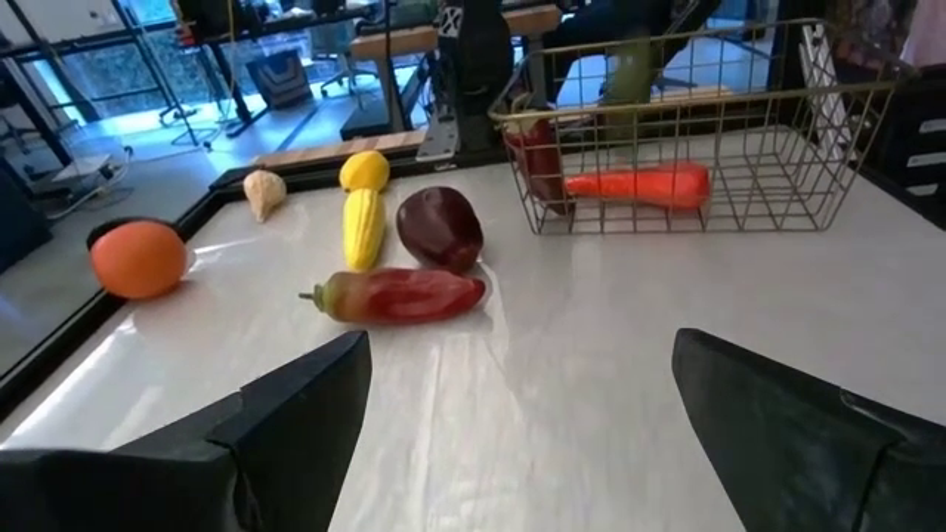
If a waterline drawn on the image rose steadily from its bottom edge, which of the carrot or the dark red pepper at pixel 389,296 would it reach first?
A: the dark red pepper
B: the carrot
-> A
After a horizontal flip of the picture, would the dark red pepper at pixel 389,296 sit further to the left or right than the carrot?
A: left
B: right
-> B
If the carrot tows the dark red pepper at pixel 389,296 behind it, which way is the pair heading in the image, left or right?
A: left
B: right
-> B
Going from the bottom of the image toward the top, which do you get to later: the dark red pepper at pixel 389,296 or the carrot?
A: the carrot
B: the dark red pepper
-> A
